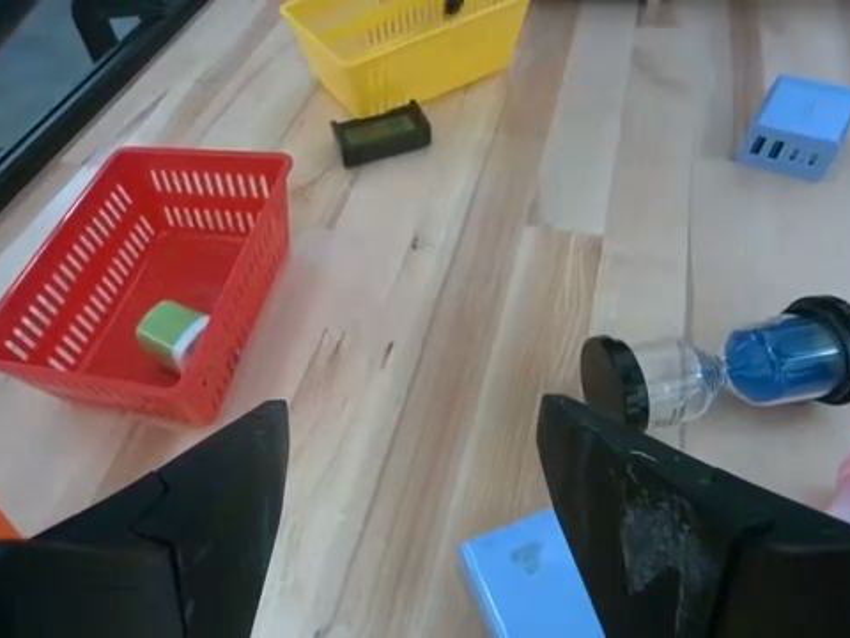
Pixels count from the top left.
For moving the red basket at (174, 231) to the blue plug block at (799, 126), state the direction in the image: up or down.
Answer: up
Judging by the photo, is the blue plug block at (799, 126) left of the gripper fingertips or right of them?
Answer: right
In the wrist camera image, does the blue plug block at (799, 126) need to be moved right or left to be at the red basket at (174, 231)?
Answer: left
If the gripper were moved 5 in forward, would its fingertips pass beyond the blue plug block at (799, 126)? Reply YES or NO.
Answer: NO
